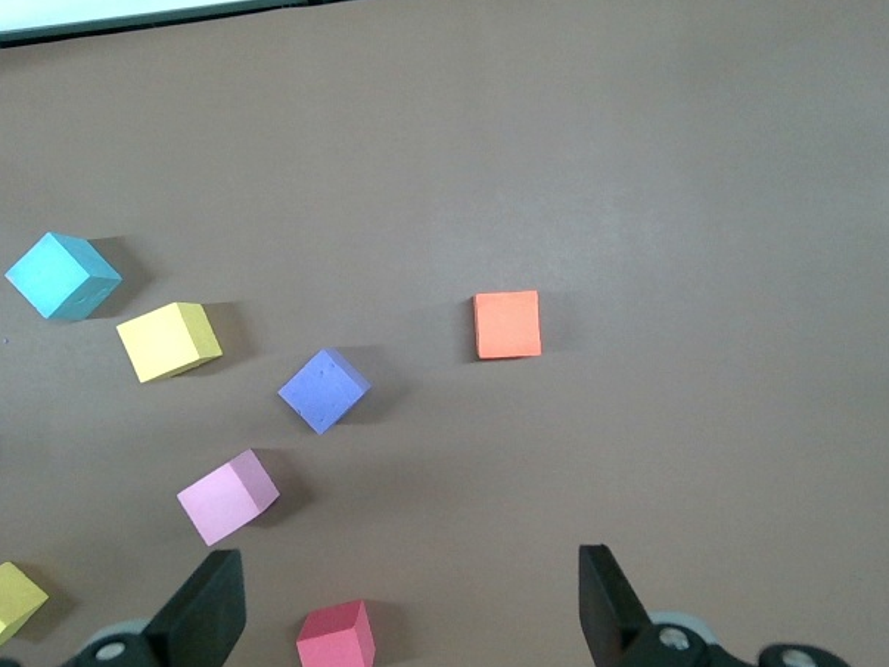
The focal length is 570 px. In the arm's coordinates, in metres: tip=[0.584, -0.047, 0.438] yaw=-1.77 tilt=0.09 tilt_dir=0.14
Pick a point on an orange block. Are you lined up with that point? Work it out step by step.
Orange block: pixel (507, 315)
Going straight down, the gripper lands at: (448, 388)
Offset right in the image ≈ 0.059 m
Offset up in the image ≈ 0.076 m
Image right, in the arm's axes = (cos(yaw), sin(yaw)) = (cos(-1.77), sin(-1.77)) = (-0.198, -0.980)
Image up, in the arm's axes = (-sin(yaw), cos(yaw)) = (0.980, -0.198)
Move = offset right × image right + offset up × image up = 0.059 × (-0.198, -0.980) + 0.076 × (0.980, -0.198) = (0.063, -0.073) m
Target = tip + move = (0.584, -0.047) + (0.063, -0.073) = (0.647, -0.120) m
Distance to move = √(0.063² + (-0.073)²) = 0.096 m
Lined up (within 0.02 m)? 0.096 ≥ 0.02, so no
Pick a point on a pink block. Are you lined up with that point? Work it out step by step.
Pink block: pixel (226, 499)
Going straight down, the gripper lands at: (448, 388)
Offset right in the image ≈ -0.214 m
Offset up in the image ≈ -0.098 m
Image right, in the arm's axes = (cos(yaw), sin(yaw)) = (cos(-1.77), sin(-1.77)) = (-0.198, -0.980)
Image up, in the arm's axes = (-sin(yaw), cos(yaw)) = (0.980, -0.198)
Move = offset right × image right + offset up × image up = -0.214 × (-0.198, -0.980) + (-0.098) × (0.980, -0.198) = (-0.054, 0.229) m
Target = tip + move = (0.584, -0.047) + (-0.054, 0.229) = (0.530, 0.182) m
Distance to move = √((-0.054)² + 0.229²) = 0.235 m
Lined up (within 0.02 m)? 0.235 ≥ 0.02, so no
